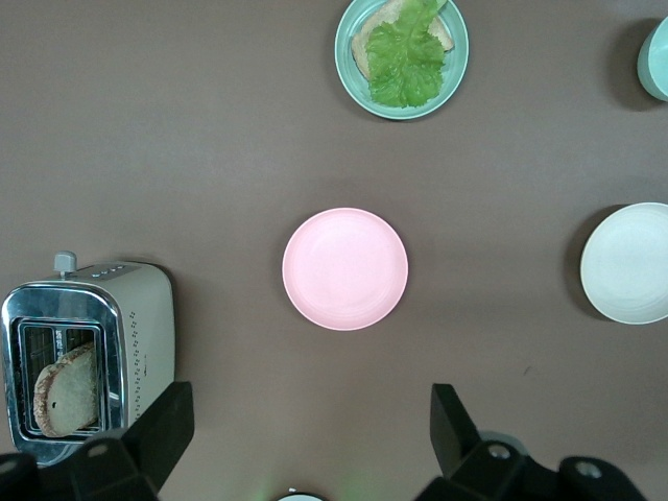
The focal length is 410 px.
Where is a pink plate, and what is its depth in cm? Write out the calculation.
Pixel: (344, 260)
Edge pixels: (283, 269), (407, 269)
Apparent span = 407 - 283 = 124 px
Real span: about 20.0 cm
Distance from the camera = focal length * real span / apparent span = 410 * 20.0 / 124 = 66.1 cm
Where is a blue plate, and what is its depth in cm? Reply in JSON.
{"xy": [353, 25], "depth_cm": 60.1}
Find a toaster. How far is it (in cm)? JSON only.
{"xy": [115, 305], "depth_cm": 50.1}
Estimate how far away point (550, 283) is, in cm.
67.0
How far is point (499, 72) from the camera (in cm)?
62.1
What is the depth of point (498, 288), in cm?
67.1
